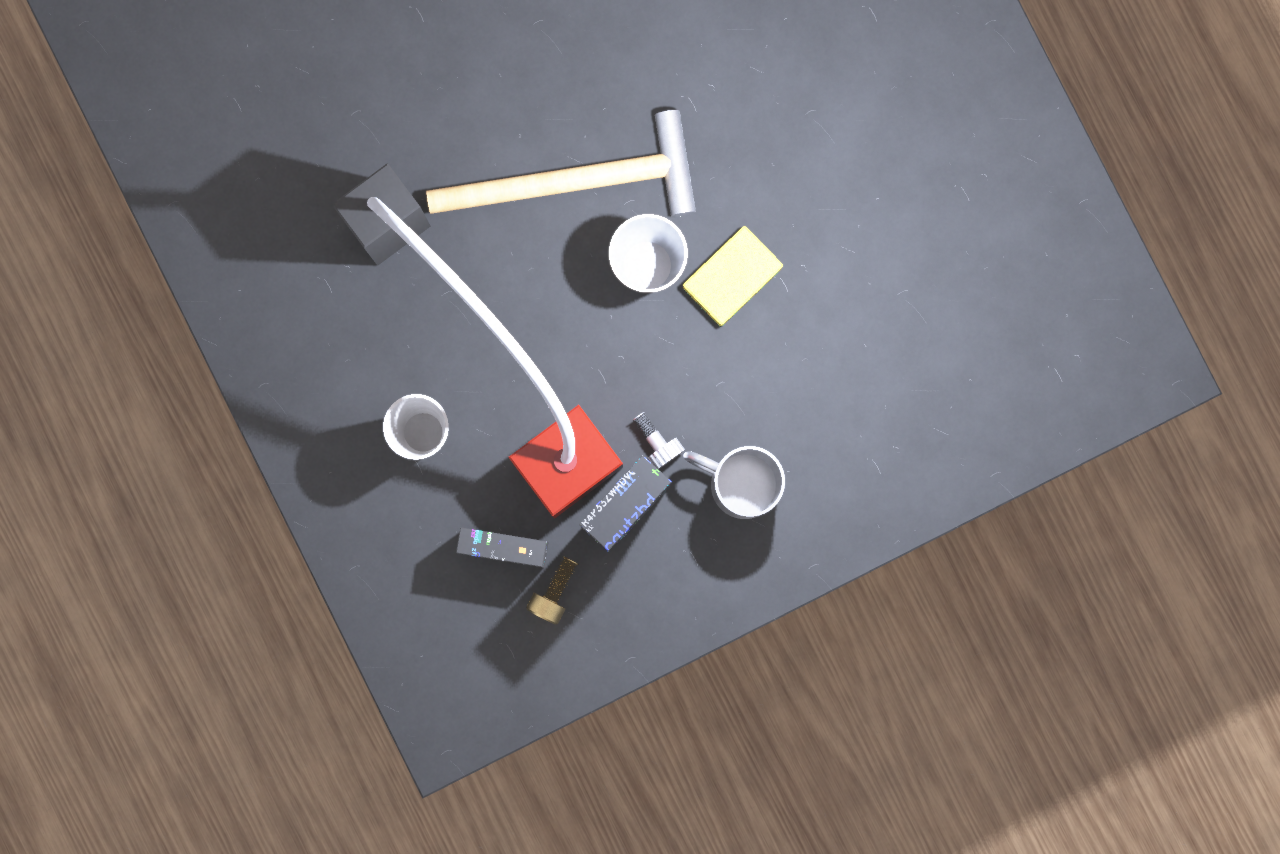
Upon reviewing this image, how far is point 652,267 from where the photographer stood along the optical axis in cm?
283.8

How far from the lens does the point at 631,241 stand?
2.81 meters

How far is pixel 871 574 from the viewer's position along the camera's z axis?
3.58 meters

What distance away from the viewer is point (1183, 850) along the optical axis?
356.0 cm

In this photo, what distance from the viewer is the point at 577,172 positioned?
9.261 feet

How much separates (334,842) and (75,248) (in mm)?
873

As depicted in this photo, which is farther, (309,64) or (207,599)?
(207,599)

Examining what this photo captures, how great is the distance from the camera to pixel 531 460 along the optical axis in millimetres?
2735

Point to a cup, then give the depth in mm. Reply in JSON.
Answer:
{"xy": [648, 253], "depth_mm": 2839}

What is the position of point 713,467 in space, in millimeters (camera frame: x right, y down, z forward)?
(75, 42, 2732)

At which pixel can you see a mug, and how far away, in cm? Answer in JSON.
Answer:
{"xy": [743, 480], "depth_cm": 282.5}

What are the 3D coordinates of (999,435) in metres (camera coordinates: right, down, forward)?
(0.383, 0.009, 2.834)

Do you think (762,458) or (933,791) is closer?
(762,458)

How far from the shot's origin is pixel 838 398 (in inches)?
111.62

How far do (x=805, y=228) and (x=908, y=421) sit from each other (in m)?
0.23

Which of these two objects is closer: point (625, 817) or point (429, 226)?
point (429, 226)

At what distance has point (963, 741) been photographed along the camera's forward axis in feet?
11.70

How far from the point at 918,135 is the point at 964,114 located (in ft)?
0.18

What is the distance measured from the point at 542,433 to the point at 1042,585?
1.08 meters
